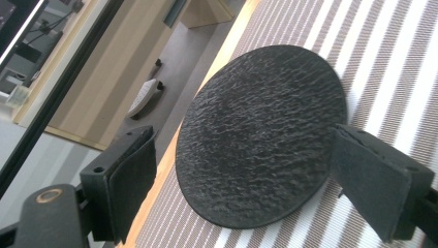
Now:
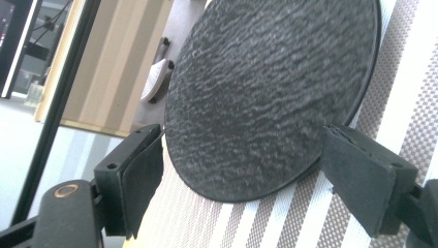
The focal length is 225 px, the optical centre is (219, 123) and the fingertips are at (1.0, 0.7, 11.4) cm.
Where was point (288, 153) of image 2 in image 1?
[281, 196]
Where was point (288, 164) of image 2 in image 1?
[281, 204]
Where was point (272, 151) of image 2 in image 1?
[268, 193]
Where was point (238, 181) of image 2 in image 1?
[240, 212]
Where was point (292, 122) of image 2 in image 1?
[285, 173]
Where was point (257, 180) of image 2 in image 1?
[256, 213]
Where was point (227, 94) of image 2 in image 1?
[234, 141]
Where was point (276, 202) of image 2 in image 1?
[267, 231]
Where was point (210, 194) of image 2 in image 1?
[216, 221]
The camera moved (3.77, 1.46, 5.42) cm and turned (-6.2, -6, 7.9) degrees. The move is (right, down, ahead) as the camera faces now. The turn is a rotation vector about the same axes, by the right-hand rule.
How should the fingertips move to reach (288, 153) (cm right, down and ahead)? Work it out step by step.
Match in image 1: (281, 196)
Lens distortion: small
With the camera's turn undone = (281, 196) rotated by (6.2, 6, -7.9) degrees = (313, 161)
Shift in x = 313 − 288 = 25 px
Pixels from centre = 313 − 219 = 94 px
Depth = (focal length × move right − pixels from centre × move ahead) / shift = (225 × 3.77 − 94 × 5.42) / 25 = (848.25 − 509.48) / 25 = 338.77 / 25 = 13.6 cm
Right of the camera = (x − centre x) × depth / focal length = (288 − 219) × 13.6 / 225 = 4.2 cm
Down from the camera = (y − centre y) × depth / focal length = (153 − 123) × 13.6 / 225 = 1.8 cm
Offset = (right, down, depth) − fingertips = (4.2, 1.8, 13.6) − (1.0, 0.7, 11.4) = (3.2, 1.1, 2.2) cm
Would closing now pinch that exact spot? no
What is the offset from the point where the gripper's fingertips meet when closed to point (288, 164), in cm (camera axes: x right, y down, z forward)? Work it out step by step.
Match in image 1: (281, 204)
Lens distortion: small
With the camera's turn undone = (281, 204) rotated by (6.2, 6, -7.9) degrees = (314, 169)
Shift in x = 314 − 288 = 26 px
Pixels from centre = 314 − 219 = 95 px
Depth = (focal length × move right − pixels from centre × move ahead) / shift = (225 × 3.77 − 95 × 5.42) / 26 = (848.25 − 514.9) / 26 = 333.35 / 26 = 12.8 cm
Right of the camera = (x − centre x) × depth / focal length = (288 − 219) × 12.8 / 225 = 3.9 cm
Down from the camera = (y − centre y) × depth / focal length = (164 − 123) × 12.8 / 225 = 2.3 cm
Offset = (right, down, depth) − fingertips = (3.9, 2.3, 12.8) − (1.0, 0.7, 11.4) = (2.9, 1.6, 1.4) cm
Would closing now pinch that exact spot? no
